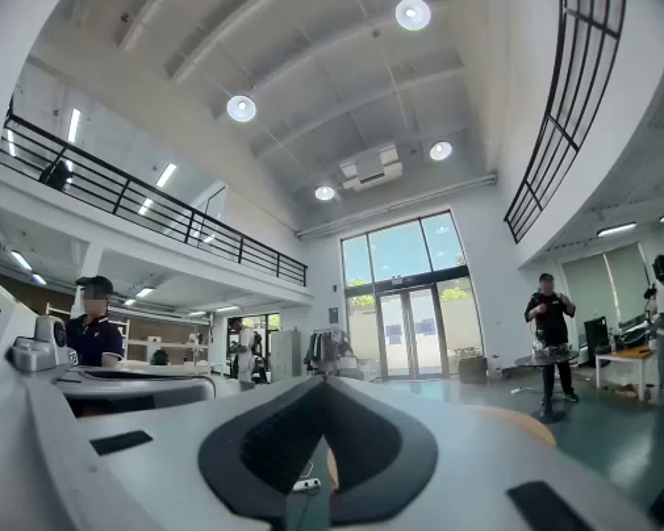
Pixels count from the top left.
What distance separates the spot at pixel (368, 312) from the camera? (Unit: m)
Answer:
4.925 m.
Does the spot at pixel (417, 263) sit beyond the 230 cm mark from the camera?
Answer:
Yes.
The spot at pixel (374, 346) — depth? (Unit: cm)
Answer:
459.8 cm.
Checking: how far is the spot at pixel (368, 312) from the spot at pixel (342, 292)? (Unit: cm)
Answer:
86.6 cm.
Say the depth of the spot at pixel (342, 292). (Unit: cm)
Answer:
519.3 cm.
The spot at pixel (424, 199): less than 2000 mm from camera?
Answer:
No.
